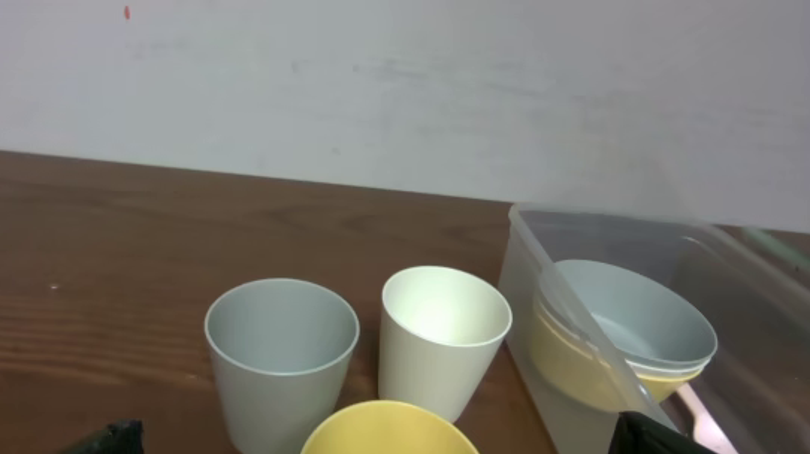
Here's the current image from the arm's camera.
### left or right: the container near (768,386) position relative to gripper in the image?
Right

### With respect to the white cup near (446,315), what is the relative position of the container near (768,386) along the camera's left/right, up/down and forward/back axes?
230 mm right, 51 mm down and 15 mm forward

